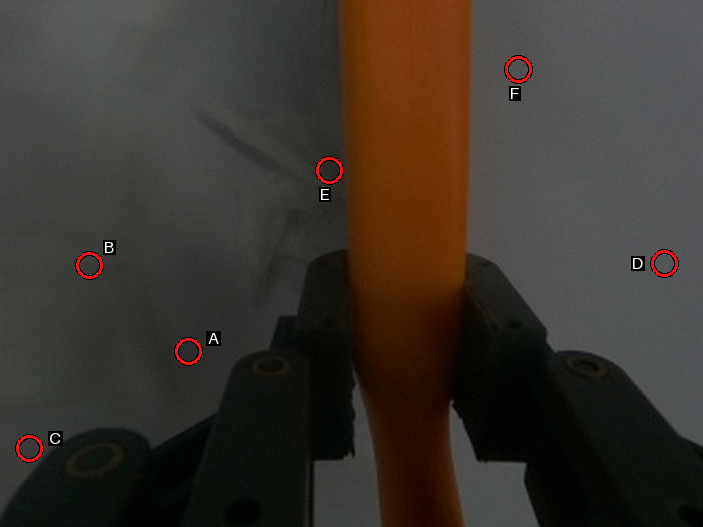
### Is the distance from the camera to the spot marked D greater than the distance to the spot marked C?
yes

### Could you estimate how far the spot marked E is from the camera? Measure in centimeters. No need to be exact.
15cm

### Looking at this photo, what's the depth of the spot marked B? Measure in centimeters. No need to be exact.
14cm

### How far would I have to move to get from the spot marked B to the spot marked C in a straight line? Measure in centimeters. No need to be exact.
6cm

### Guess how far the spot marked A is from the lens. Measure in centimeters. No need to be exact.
15cm

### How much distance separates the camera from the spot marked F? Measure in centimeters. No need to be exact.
15cm

